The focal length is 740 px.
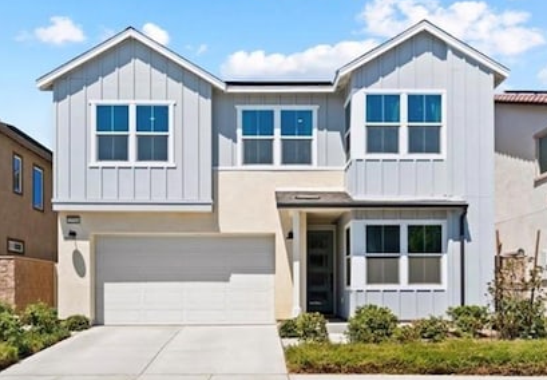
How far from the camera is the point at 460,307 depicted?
54.7 ft

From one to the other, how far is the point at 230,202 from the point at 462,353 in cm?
816

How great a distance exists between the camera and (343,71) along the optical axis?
17551mm

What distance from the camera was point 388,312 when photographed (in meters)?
14.7

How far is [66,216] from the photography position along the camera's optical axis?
713 inches

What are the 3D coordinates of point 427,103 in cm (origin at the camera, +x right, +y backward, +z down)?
(368, -1779, -207)

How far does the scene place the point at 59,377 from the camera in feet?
37.3

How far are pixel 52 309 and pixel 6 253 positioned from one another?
7.13m

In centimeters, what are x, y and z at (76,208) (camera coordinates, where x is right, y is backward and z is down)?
(-472, -1784, 43)

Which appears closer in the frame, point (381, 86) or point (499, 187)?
point (381, 86)

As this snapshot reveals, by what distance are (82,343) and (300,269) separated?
5492 mm

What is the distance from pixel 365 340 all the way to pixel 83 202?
25.6ft

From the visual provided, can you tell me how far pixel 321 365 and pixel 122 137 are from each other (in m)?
8.84

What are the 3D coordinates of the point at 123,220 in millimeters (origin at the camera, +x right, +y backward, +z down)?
(-3681, -18236, 740)

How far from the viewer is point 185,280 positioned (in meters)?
18.6

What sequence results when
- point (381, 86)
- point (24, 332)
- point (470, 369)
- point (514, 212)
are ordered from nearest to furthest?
point (470, 369), point (24, 332), point (381, 86), point (514, 212)

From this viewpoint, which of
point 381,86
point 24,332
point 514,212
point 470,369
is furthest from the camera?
point 514,212

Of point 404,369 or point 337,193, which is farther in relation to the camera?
point 337,193

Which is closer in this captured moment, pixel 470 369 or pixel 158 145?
pixel 470 369

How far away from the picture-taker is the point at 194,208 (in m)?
18.0

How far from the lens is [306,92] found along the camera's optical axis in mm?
18657

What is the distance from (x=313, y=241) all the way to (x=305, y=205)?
3.54 metres

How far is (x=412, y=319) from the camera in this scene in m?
17.2
